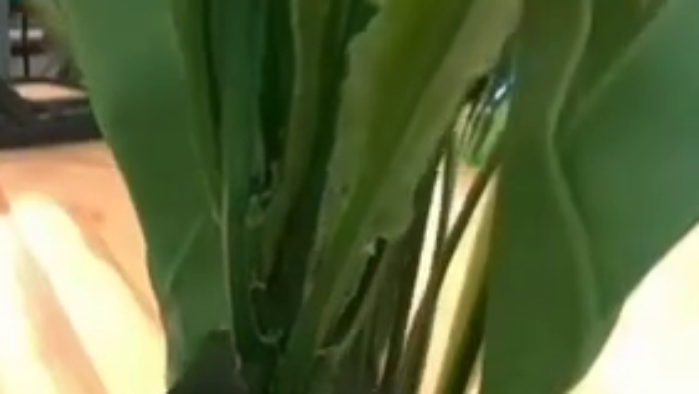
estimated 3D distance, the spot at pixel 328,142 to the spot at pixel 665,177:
5 cm
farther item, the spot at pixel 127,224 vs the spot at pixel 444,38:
the spot at pixel 127,224
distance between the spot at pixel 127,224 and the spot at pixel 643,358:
32 cm
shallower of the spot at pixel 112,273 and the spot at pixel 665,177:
the spot at pixel 665,177
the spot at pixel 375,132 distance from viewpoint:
8 cm
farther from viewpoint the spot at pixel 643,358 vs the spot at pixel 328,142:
the spot at pixel 643,358
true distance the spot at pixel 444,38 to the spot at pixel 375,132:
1 cm
